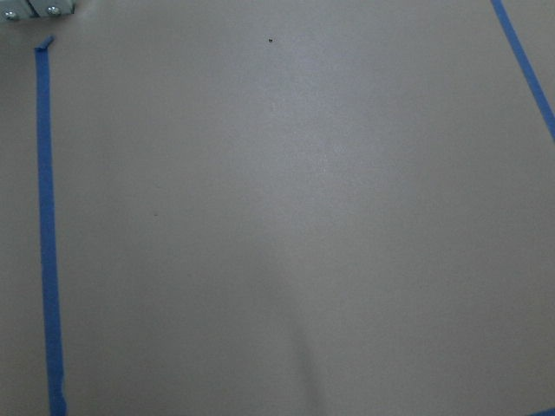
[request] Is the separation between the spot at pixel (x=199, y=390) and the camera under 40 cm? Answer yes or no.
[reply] yes
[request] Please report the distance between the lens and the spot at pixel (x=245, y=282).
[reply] The camera is 27.5 cm from the spot at pixel (x=245, y=282).
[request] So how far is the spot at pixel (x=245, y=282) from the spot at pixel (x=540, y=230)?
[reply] Close to 22.5 cm.
